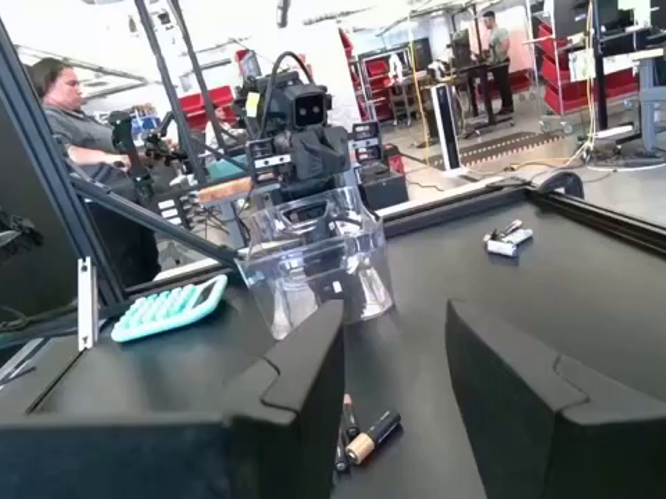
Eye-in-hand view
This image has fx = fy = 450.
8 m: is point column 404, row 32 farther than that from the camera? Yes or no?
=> No
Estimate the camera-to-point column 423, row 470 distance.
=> About 0.286 m.
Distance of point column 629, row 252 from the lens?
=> Estimated at 0.471 m.
